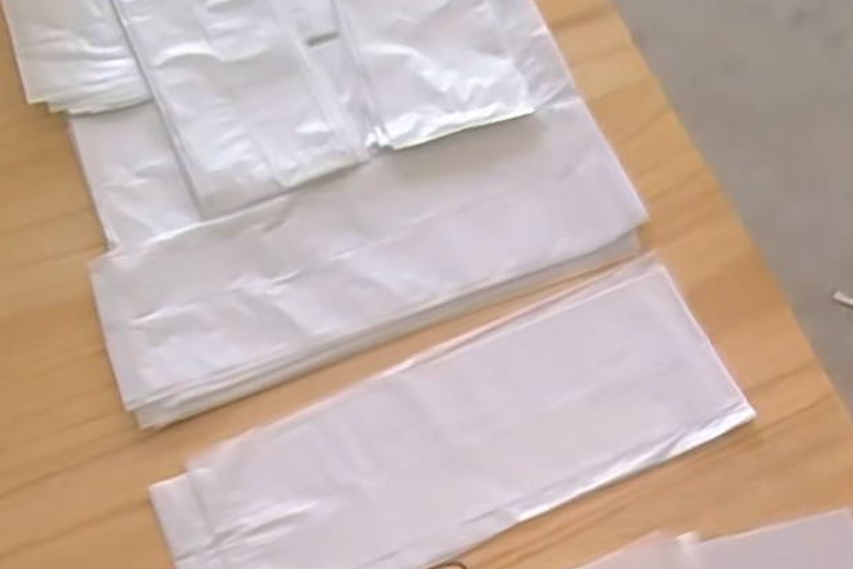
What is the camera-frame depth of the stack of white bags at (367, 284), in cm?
46.7
